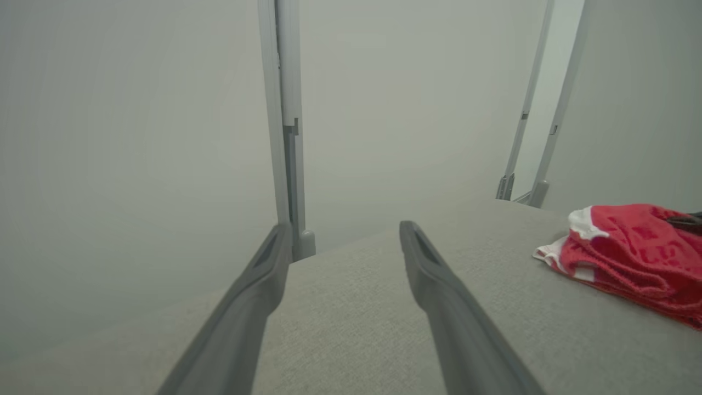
### Tell me how far it is between the point at <446, 31> and the point at <132, 219>. Give it in centimetres.
81

### the point at <193, 125> further than 22 centimetres from cam
(Y/N)
Y

### For the point at <446, 31> and the point at <355, 18>, whose distance to the camera is larger?
point at <446, 31>

### Out of the point at <479, 139> and the point at <132, 219>, which is closer in?
point at <132, 219>

### Please tell me the depth of the point at <565, 224> as seen from the camera. Give it in centimetres.
44

